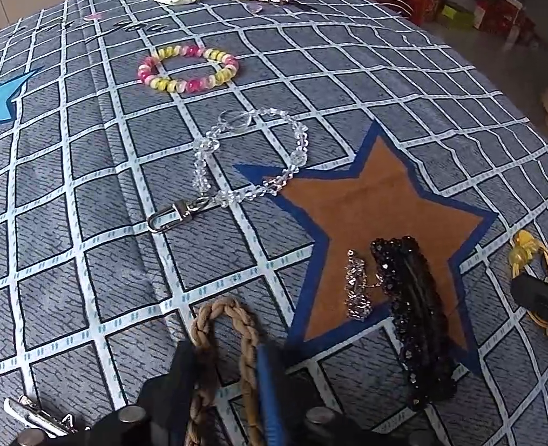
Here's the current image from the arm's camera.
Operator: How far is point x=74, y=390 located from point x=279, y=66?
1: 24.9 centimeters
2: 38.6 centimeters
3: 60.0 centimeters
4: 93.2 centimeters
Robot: 1
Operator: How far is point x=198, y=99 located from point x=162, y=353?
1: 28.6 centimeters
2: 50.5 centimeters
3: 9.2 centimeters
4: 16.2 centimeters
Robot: 4
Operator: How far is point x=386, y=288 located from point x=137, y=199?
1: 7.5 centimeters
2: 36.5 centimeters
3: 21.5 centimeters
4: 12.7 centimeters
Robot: 4
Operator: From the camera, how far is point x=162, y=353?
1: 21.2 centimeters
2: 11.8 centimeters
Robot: 2
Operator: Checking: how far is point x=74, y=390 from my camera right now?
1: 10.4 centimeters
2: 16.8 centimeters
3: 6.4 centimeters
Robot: 1
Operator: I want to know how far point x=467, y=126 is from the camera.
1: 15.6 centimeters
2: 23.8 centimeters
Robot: 2
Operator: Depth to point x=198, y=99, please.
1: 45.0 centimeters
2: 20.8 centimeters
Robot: 2
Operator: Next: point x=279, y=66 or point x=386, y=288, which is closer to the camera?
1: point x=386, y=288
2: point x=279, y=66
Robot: 1
